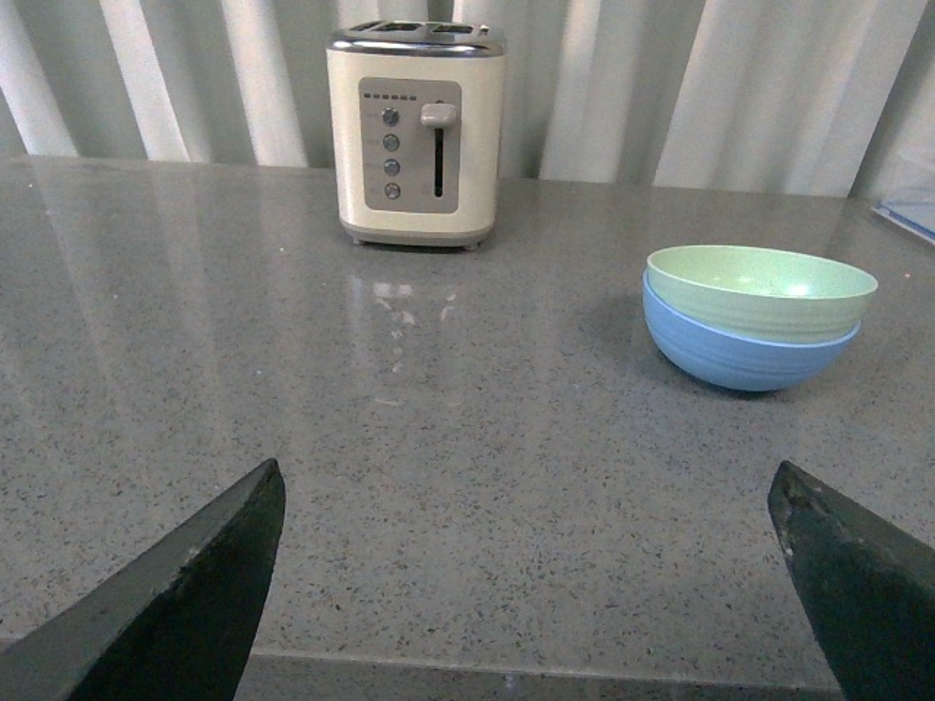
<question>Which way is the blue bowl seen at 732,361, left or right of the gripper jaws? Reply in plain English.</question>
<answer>It's right for the blue bowl seen at 732,361.</answer>
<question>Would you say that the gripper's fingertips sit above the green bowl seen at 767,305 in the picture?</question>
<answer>No.</answer>
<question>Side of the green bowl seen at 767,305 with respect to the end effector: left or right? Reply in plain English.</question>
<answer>Easy: right.</answer>
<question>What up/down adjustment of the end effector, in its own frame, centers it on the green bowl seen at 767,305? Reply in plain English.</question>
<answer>The gripper should go 6.5 cm down.</answer>
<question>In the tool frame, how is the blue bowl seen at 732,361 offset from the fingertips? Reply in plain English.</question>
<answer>Move the gripper 15.0 cm right, 10.5 cm down and 22.2 cm forward.</answer>
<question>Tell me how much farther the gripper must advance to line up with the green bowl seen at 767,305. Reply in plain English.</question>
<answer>Around 21.3 cm forward.</answer>
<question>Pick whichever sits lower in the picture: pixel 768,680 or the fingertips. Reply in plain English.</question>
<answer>In the picture, pixel 768,680 appears lower than the fingertips.</answer>
